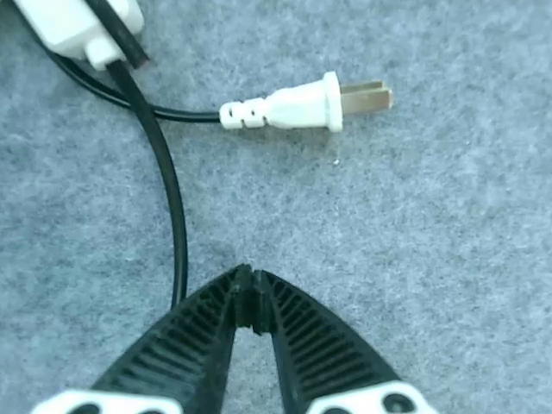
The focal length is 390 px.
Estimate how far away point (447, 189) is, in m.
0.15
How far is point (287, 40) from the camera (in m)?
0.14
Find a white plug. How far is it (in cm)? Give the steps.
Position in the image: (315, 103)
Opposite edges: (248, 127), (385, 86)
Span in the image = √((385 − 248)² + (127 − 86)²) = 143 px
Real span ≈ 4.7 cm
Depth = focal length × real span / span in the image = 390 × 4.7 / 143 = 12.8 cm
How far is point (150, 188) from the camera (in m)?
0.14
